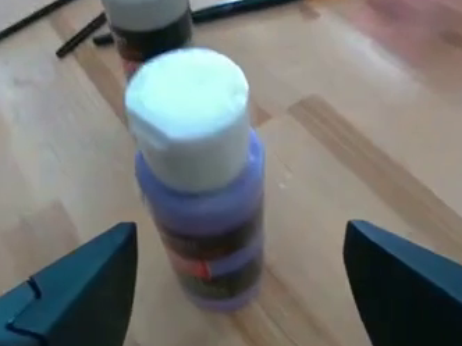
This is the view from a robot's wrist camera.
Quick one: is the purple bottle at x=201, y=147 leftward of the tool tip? Yep
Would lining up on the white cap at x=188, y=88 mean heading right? Nope
